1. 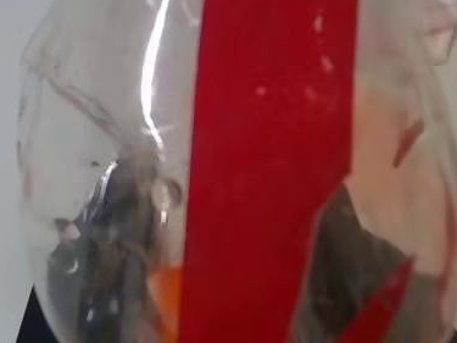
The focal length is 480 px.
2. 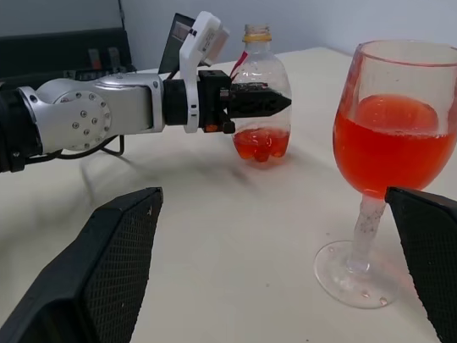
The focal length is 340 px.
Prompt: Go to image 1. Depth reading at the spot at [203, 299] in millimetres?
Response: It's 62 mm away.

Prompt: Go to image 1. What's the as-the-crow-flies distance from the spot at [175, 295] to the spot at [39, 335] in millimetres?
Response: Estimated: 19 mm.

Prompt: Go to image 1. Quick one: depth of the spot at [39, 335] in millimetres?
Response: Maybe 63 mm.

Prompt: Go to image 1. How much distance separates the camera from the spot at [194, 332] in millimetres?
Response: It's roughly 60 mm from the lens.

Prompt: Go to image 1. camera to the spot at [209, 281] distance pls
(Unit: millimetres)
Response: The spot at [209, 281] sits about 65 mm away.

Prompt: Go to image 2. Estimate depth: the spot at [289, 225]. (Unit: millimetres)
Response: Somewhere near 310 mm.

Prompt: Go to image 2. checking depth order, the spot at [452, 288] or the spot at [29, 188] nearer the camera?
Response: Pretty sure it's the spot at [452, 288].

